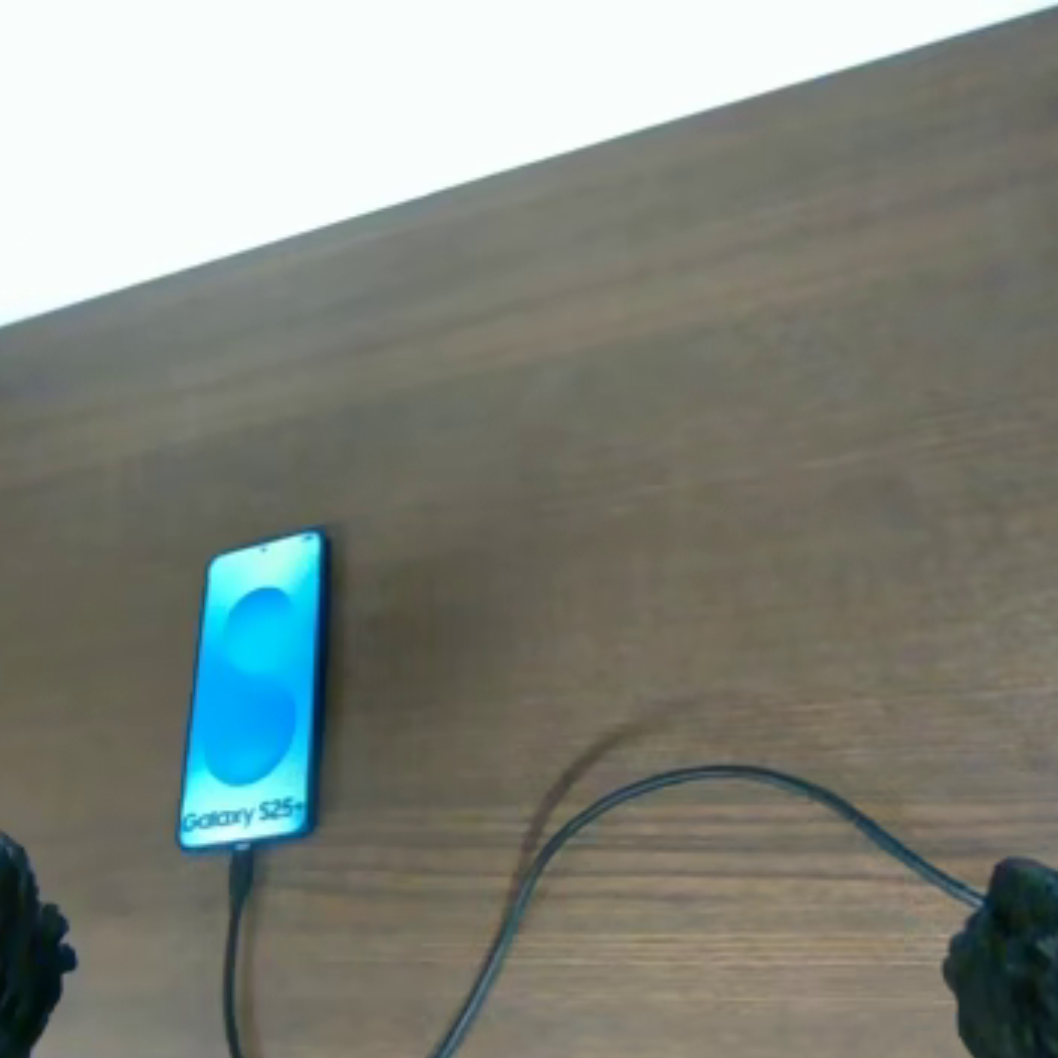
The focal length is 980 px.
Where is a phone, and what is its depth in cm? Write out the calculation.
Position in the image: (266, 586)
Opposite edges: (245, 843), (265, 542)
Apparent size = sqrt((265 - 245)**2 + (843 - 542)**2) = 302 px
True size ~ 15.5 cm
Distance = focal length * true size / apparent size = 980 * 15.5 / 302 = 50.3 cm
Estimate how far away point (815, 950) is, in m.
0.350
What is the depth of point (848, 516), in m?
0.419
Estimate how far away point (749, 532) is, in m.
0.434
